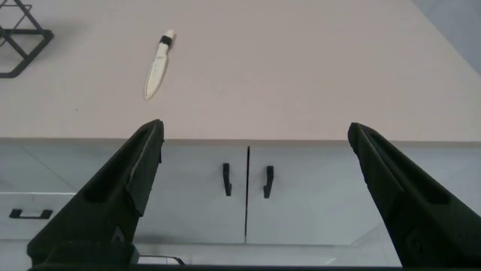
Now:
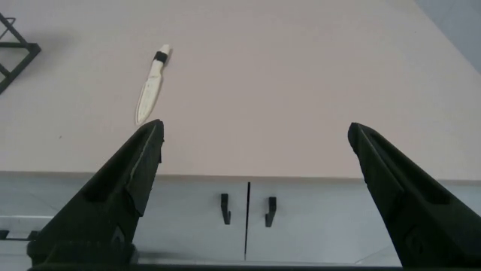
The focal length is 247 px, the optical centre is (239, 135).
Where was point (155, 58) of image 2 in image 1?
[161, 41]
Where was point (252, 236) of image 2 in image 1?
[252, 212]
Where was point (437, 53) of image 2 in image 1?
[420, 35]
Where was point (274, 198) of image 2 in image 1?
[272, 167]
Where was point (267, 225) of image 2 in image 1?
[265, 196]
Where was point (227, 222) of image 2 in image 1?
[228, 194]
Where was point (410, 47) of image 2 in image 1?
[395, 30]
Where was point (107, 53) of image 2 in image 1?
[116, 38]
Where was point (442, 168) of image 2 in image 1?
[420, 130]
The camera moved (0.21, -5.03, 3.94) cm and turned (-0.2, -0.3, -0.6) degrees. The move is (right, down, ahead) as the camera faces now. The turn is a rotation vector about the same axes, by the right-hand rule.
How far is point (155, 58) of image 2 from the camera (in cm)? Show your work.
In image 1: (161, 41)
Lens distortion: small
Corrected for the turn = (161, 41) rotated by (0.2, 0.3, 0.6) degrees = (163, 39)
Disparity in y = 39 - 58 = -19 px
Pixels from centre = 39 - 135 = -96 px
Depth = (focal length * move down - pixels from centre * move ahead) / disparity = (247 * (-5.03) - (-96) * 3.94) / (-19) = (-1242.41 - (-378.24)) / (-19) = -864.17 / (-19) = 45.5 cm
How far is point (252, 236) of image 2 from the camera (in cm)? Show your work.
In image 1: (252, 212)
Lens distortion: small
Corrected for the turn = (252, 212) rotated by (0.2, 0.3, 0.6) degrees = (252, 211)
Disparity in y = 211 - 236 = -25 px
Pixels from centre = 211 - 135 = 76 px
Depth = (focal length * move down - pixels from centre * move ahead) / disparity = (247 * (-5.03) - 76 * 3.94) / (-25) = (-1242.41 - 299.44) / (-25) = -1541.85 / (-25) = 61.7 cm
